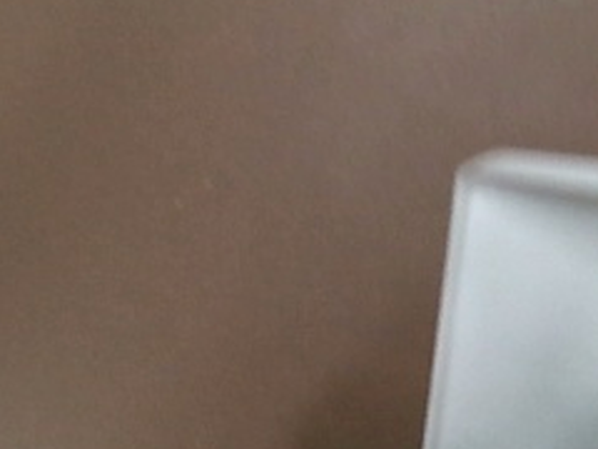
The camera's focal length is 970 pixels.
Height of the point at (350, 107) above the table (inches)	0.0
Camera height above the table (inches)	11.6
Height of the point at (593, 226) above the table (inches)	1.1
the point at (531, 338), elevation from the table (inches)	1.1
